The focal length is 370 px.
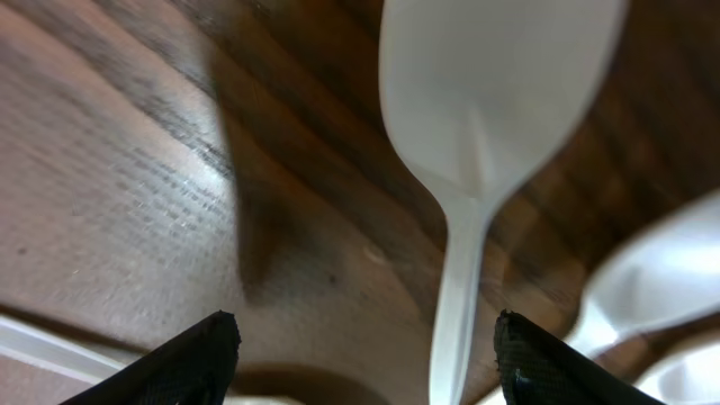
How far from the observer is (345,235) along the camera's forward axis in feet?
0.30

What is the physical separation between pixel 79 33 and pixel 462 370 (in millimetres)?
136

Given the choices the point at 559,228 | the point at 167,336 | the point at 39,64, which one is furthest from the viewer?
the point at 167,336

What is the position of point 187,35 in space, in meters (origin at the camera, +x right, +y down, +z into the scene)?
(-0.033, -0.031, 0.067)

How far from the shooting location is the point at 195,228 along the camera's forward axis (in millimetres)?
91

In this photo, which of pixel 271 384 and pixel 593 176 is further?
pixel 271 384

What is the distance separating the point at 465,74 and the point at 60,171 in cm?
9.1

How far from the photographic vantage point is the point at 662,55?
70mm

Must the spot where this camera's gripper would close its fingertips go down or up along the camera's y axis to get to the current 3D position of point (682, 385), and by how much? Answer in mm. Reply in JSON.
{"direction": "down", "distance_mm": 25}

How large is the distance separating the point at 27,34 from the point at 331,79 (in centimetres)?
5.6

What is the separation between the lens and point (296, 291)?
0.338 feet

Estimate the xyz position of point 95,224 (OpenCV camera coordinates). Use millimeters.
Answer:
(-67, 5, 90)

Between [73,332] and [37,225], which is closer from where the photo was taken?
[37,225]

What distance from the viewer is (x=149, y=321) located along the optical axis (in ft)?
0.36

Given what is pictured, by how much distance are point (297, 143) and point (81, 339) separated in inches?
3.85

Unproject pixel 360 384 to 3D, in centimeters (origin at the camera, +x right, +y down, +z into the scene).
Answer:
(-0.1, 6.3, 12.7)

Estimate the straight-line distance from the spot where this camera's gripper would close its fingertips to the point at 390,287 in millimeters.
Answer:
15

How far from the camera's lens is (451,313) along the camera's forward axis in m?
0.11

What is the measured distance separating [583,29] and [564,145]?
0.02 metres

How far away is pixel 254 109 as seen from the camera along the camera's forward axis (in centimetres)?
7.5

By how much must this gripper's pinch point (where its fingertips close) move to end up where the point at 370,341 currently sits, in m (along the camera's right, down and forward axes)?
(0.003, 0.010, 0.020)

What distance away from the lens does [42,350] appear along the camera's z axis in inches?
4.51

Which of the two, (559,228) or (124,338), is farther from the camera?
(124,338)

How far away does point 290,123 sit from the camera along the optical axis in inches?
3.03

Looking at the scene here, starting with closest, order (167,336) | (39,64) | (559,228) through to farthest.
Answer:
1. (39,64)
2. (559,228)
3. (167,336)

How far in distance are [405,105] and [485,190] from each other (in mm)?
29

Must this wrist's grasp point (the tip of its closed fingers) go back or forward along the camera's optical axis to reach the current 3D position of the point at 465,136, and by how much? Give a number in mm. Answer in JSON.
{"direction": "back", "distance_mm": 18}
